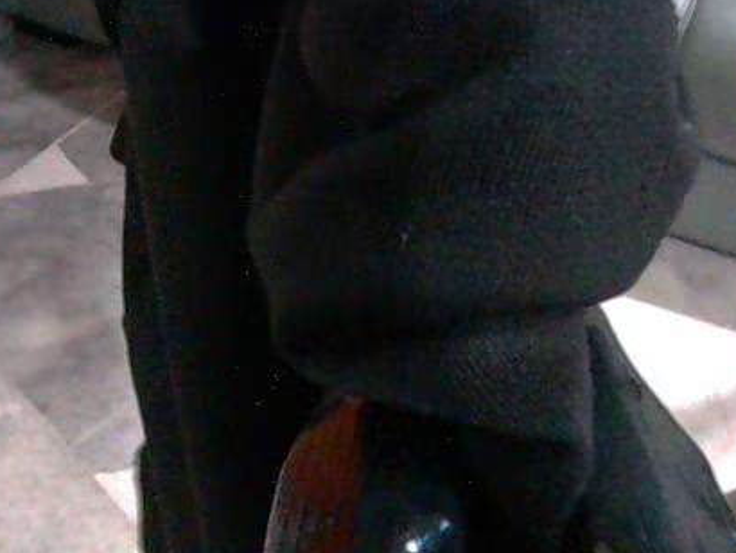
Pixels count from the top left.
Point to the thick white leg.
I don't see any thick white leg in this image.
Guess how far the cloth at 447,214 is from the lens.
about 0.054 m
